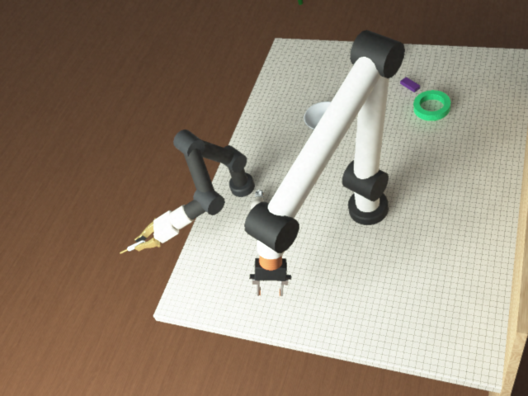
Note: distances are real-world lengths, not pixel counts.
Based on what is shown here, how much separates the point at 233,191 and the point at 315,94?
483mm

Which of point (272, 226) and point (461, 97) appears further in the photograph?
point (461, 97)

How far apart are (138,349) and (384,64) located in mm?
1613

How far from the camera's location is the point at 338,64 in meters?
2.246

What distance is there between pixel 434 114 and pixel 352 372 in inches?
38.06

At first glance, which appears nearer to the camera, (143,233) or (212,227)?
(143,233)

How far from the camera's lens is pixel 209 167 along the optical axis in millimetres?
3060

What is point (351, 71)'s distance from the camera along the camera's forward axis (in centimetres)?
146.9

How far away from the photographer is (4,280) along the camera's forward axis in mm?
2880

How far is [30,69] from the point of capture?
382.4 cm

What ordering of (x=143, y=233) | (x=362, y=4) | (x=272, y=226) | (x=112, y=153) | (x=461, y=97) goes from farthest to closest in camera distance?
(x=362, y=4) → (x=112, y=153) → (x=461, y=97) → (x=143, y=233) → (x=272, y=226)

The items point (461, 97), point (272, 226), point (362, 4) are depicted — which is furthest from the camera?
point (362, 4)

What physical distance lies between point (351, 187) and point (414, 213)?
8.50 inches

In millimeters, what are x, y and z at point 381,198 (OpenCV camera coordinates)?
(333, 1, 1816)

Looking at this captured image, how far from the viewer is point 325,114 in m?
1.465

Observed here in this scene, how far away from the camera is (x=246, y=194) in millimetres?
1951

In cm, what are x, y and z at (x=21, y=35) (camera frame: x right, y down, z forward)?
(-153.5, -102.8, 406.6)

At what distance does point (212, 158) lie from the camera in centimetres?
179.0

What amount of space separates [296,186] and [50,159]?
2213 mm

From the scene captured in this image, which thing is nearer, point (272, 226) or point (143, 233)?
point (272, 226)

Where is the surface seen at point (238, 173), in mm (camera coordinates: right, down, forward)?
(-74, -72, 1899)

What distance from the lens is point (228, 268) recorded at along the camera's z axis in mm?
1814

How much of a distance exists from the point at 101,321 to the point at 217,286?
3.456 feet
